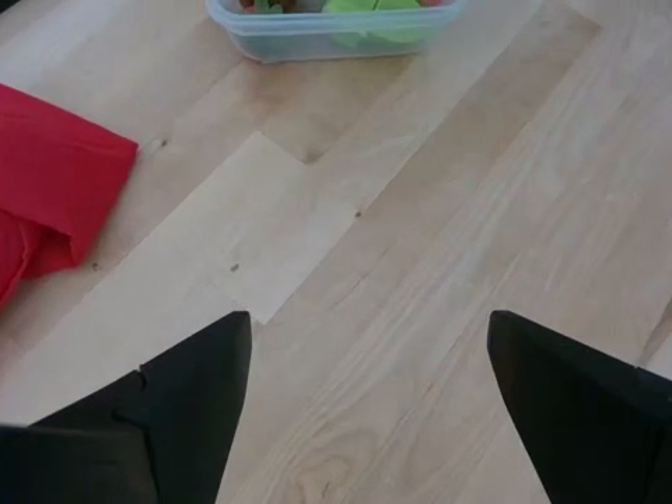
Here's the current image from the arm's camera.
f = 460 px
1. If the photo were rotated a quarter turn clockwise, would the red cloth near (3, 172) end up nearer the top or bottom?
top
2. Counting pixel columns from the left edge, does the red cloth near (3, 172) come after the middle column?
no
